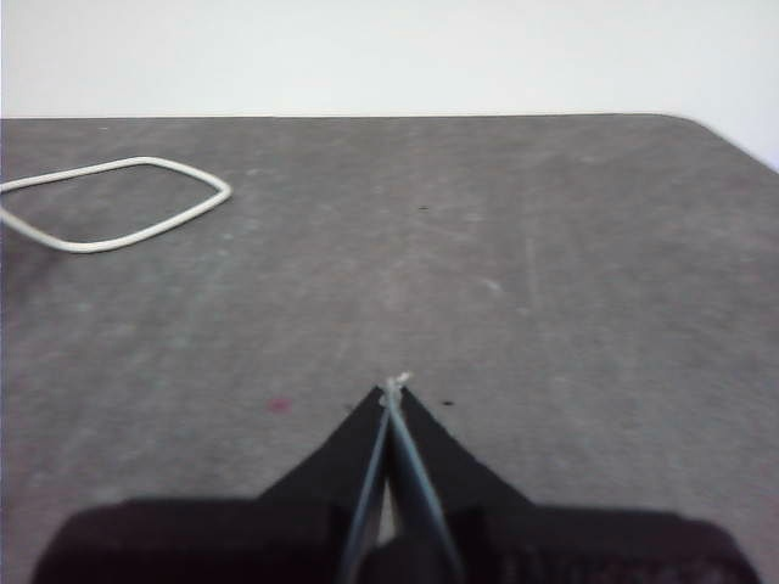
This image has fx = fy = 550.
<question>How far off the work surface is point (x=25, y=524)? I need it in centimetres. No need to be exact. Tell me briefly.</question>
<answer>Relative to the work surface, the height of point (x=25, y=524) is 0 centimeters.</answer>
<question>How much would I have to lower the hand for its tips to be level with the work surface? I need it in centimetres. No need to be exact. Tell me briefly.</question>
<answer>The fingertips are 11 centimeters off the work surface.</answer>
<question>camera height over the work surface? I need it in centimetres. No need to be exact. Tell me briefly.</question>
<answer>The camera is 21 centimeters above the work surface.</answer>
